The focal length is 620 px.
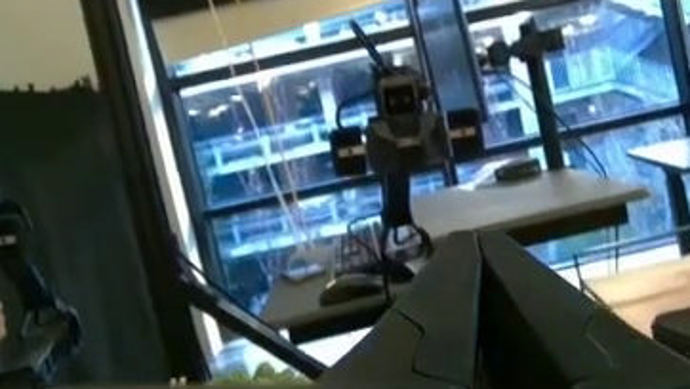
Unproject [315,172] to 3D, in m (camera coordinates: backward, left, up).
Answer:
(-4.179, 0.183, 0.152)

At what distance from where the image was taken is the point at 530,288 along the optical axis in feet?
0.259

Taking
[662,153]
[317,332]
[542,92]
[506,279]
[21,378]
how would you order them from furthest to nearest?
1. [662,153]
2. [542,92]
3. [317,332]
4. [21,378]
5. [506,279]

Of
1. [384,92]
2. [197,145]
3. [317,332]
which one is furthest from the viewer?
[197,145]

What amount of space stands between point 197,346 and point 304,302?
0.447m

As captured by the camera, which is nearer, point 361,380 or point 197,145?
point 361,380

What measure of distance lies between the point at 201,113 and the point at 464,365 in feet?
14.323

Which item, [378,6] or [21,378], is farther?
[378,6]

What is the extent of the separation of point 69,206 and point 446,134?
3.286m

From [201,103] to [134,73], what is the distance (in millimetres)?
3538

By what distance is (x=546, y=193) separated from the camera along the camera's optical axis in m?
1.385

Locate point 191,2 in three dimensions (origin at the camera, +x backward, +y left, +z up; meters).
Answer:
(-4.236, 1.025, 1.302)

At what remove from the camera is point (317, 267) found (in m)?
1.520

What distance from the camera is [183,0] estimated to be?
13.924 ft

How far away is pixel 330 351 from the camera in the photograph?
1.121 metres

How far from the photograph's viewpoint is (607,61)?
12.244ft

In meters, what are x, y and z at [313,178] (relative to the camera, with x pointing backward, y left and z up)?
(-4.188, 0.195, 0.114)

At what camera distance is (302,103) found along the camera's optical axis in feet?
13.576

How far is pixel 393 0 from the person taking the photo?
3.986m

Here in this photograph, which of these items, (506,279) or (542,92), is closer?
(506,279)

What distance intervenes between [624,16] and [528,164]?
8.264 ft

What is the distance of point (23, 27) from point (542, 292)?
4.351 m

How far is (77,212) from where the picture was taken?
143.15 inches
